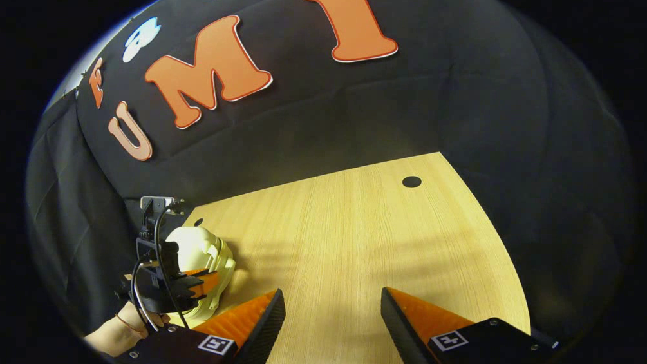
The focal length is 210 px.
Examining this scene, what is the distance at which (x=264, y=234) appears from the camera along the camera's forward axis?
55.7 cm

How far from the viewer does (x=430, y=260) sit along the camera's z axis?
12.91 inches

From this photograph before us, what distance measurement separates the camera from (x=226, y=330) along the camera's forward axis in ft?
0.25

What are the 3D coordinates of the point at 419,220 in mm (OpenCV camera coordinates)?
(216, 94, 420)

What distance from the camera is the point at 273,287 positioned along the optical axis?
392mm

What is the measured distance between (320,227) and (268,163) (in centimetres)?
30.8

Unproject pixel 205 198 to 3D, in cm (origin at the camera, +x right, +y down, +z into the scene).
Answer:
(-51.9, 7.0, 79.6)

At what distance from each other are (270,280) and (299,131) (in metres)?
0.45

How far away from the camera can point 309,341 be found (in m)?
0.26

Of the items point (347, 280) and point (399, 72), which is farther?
point (399, 72)

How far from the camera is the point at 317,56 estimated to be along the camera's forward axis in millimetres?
410

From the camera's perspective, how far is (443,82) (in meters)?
0.43

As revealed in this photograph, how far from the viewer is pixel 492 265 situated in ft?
0.84

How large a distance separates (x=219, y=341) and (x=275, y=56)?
556 millimetres

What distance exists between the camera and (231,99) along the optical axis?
1.581ft

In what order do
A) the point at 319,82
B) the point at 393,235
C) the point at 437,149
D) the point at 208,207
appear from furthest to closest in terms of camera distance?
the point at 208,207
the point at 437,149
the point at 319,82
the point at 393,235

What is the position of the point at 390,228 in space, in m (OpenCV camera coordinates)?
(0.150, 0.115, 0.431)

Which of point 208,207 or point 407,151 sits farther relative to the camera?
point 208,207

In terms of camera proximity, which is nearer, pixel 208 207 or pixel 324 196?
pixel 324 196

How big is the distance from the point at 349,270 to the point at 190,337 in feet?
1.19

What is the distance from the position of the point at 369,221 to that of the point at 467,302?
303 millimetres

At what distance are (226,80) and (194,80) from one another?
10.4cm

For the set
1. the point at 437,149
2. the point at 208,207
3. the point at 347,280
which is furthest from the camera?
the point at 208,207
